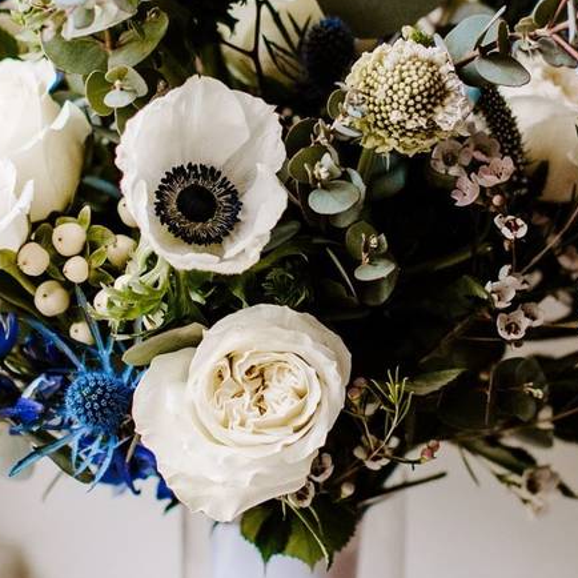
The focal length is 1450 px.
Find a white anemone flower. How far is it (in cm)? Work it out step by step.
Location: (204, 176)
Edges: (193, 76), (215, 272)
Span in the image = sqrt((215 - 193)**2 + (272 - 76)**2) = 197 px
True span ~ 6.8 cm
Distance = focal length * true span / span in the image = 1450 * 6.8 / 197 = 50.1 cm
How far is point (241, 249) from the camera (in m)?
0.491
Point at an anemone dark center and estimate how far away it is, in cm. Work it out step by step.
Location: (197, 204)
Edges: (160, 180), (235, 227)
Span in the image = sqrt((235 - 160)**2 + (227 - 180)**2) = 89 px
True span ~ 3.1 cm
Distance = focal length * true span / span in the image = 1450 * 3.1 / 89 = 50.5 cm
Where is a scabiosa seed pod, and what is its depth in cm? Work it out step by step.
Location: (404, 97)
Edges: (345, 104), (465, 89)
Span in the image = sqrt((465 - 345)**2 + (104 - 89)**2) = 121 px
True span ~ 3.9 cm
Distance = focal length * true span / span in the image = 1450 * 3.9 / 121 = 46.7 cm
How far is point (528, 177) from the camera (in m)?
0.560
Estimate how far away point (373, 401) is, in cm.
53.9
